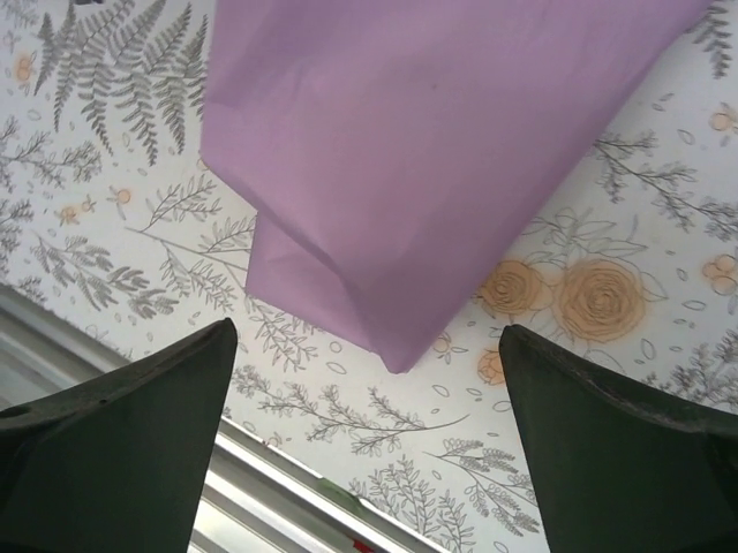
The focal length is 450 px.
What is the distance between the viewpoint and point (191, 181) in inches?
10.13

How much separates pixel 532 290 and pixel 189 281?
7.37 inches

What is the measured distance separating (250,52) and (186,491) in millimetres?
171

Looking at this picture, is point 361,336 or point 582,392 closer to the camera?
point 582,392

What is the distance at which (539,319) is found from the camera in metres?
0.218

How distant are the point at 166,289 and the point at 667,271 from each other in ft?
0.858

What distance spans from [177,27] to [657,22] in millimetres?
245

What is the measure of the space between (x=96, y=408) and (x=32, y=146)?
283 millimetres

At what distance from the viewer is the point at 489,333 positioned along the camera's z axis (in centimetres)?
22.4

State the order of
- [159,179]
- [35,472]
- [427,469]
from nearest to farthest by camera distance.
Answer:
[35,472]
[427,469]
[159,179]

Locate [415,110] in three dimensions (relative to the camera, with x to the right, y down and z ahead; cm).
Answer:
(1.8, -6.8, 18.6)

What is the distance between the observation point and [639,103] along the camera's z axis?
0.203 meters

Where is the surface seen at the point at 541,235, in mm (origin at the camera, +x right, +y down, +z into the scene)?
(81, -19, 216)

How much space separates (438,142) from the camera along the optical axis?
0.187 metres

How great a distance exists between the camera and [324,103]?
19.0 centimetres

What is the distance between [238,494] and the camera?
0.261 m

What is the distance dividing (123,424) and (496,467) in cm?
19.2

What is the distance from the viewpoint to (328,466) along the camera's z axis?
0.246m

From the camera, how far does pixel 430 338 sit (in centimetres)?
21.4

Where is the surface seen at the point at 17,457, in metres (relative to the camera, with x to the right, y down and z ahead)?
(-0.046, 0.024, 0.059)

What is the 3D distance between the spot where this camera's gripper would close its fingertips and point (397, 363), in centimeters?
8.0

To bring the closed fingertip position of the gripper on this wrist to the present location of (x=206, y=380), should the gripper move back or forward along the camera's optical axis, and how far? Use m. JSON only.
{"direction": "back", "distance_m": 0.025}

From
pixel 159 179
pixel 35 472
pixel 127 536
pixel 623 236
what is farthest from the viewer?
pixel 159 179

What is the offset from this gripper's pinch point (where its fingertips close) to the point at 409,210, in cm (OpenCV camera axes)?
(1.8, -4.6, 4.3)

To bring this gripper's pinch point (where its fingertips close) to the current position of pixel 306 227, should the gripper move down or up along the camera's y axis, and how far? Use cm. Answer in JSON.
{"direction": "up", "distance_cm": 4.0}

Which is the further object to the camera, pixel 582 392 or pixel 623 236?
pixel 623 236
